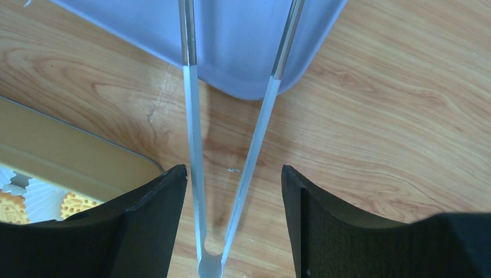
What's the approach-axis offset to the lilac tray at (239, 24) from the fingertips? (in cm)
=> Approximately 6.7 cm
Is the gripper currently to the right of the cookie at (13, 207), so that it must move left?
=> Yes
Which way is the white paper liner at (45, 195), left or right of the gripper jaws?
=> Left
